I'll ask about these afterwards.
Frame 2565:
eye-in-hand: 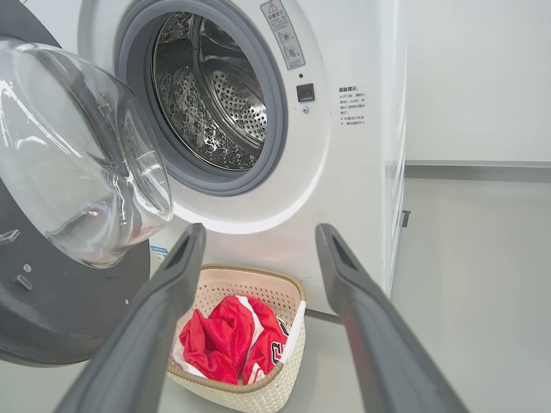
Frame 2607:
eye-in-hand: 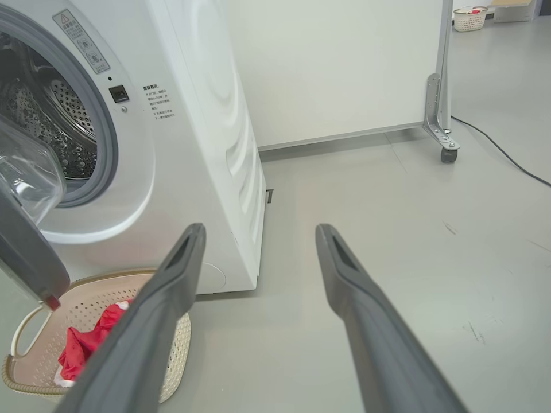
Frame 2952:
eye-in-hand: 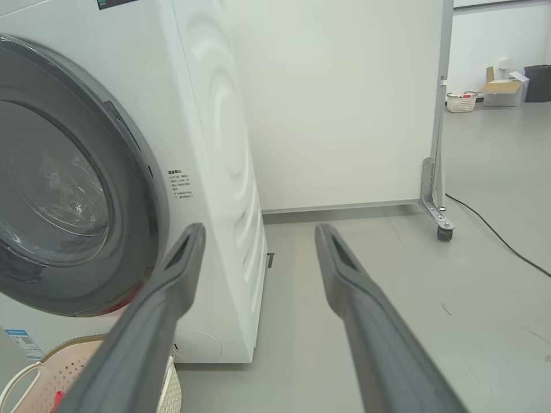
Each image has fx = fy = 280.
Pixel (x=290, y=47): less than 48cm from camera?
No
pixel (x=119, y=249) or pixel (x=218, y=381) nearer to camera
Pixel (x=119, y=249)
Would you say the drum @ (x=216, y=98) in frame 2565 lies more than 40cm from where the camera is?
Yes
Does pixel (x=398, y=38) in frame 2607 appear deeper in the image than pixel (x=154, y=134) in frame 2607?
Yes
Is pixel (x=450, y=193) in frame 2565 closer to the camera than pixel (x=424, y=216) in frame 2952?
Yes
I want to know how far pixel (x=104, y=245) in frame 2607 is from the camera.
53.5cm
